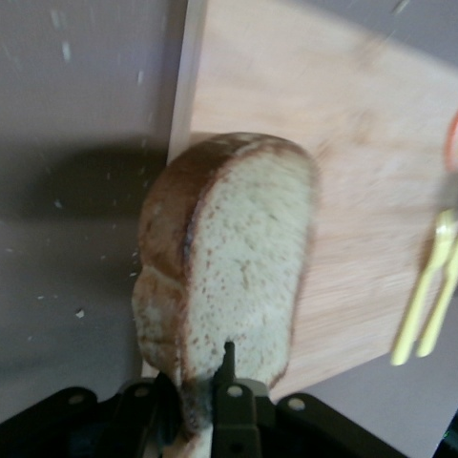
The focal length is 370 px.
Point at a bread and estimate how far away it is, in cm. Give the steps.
Position in the image: (224, 223)
Edge pixels: (199, 430), (236, 134)
Size in the image = sqrt((236 - 199)^2 + (430 - 134)^2) = 298 px
Physical size: about 10.4 cm
Depth = focal length * physical size / size in the image = 370 * 10.4 / 298 = 12.9 cm
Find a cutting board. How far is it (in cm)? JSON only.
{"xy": [288, 71], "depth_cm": 16.7}
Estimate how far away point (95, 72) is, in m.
0.138
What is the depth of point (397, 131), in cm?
22.5
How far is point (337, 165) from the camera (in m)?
0.207
